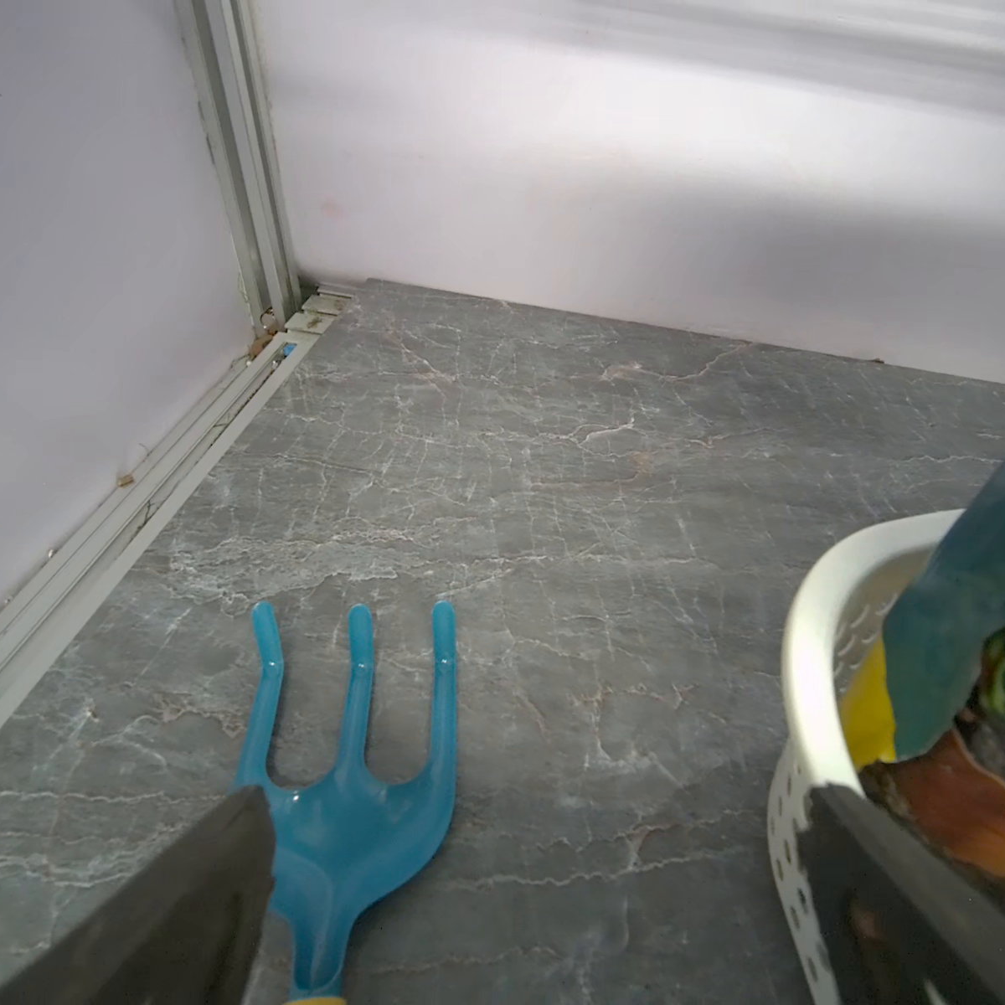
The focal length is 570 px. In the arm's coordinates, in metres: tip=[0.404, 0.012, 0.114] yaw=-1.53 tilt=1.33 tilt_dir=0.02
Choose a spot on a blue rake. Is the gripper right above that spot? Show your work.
Blue rake: pixel (360, 832)
Going straight down, the gripper lands at: (501, 968)
Gap right in the picture ~ -0.045 m
Gap up in the picture ~ 0.030 m
Picture right, in the arm's axes = (cos(yaw), sin(yaw)) = (cos(-1.53), sin(-1.53)) = (0.041, -0.999)
Picture up, in the arm's axes = (-sin(yaw), cos(yaw)) = (0.999, 0.041)
Move = gap right * picture right + gap up * picture up = -0.045 * (0.041, -0.999) + 0.030 * (0.999, 0.041) = (0.028, 0.046) m
New position = tip + move = (0.404, 0.012) + (0.028, 0.046) = (0.432, 0.058) m
Length of the move = sqrt(0.028**2 + 0.046**2) = 0.054 m
Lined up (within 0.02 m)? 0.054 >= 0.02, so no
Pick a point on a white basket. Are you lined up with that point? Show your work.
White basket: pixel (852, 588)
Going straight down, the gripper lands at: (501, 968)
Gap right in the picture ~ 0.088 m
Gap up in the picture ~ 0.061 m
Picture right, in the arm's axes = (cos(yaw), sin(yaw)) = (cos(-1.53), sin(-1.53)) = (0.041, -0.999)
Picture up, in the arm's axes = (-sin(yaw), cos(yaw)) = (0.999, 0.041)
Move = gap right * picture right + gap up * picture up = 0.088 * (0.041, -0.999) + 0.061 * (0.999, 0.041) = (0.065, -0.085) m
New position = tip + move = (0.404, 0.012) + (0.065, -0.085) = (0.469, -0.073) m
Length of the move = sqrt(0.065**2 + (-0.085)**2) = 0.107 m
Lined up (within 0.02 m)? 0.107 >= 0.02, so no
